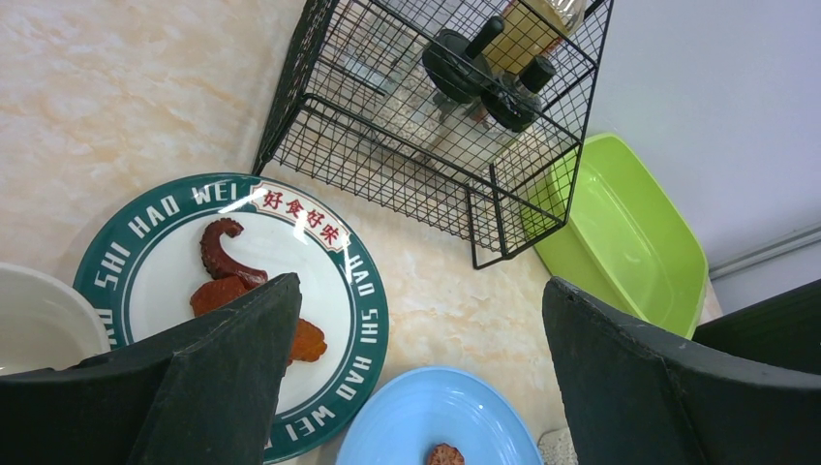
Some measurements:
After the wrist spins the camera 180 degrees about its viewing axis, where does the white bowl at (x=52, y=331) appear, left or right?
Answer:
Right.
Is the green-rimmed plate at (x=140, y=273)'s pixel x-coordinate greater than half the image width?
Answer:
No.
